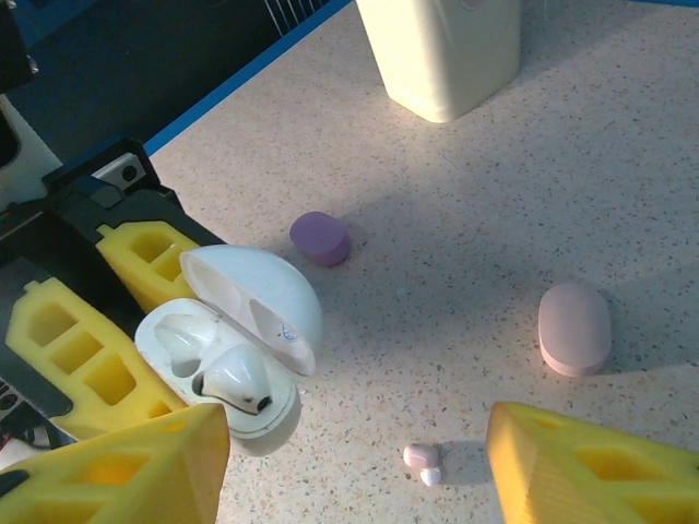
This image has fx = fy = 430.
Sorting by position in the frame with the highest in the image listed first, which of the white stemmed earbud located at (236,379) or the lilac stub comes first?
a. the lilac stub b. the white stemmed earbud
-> a
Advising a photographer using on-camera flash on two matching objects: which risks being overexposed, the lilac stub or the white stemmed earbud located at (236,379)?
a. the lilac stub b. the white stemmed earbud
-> b
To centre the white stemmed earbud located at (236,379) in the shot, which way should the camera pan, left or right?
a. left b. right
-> a
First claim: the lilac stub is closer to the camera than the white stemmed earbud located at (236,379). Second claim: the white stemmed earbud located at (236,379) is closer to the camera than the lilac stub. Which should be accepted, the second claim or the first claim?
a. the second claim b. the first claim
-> a
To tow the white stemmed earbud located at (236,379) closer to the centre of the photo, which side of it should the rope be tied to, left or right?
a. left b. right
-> b
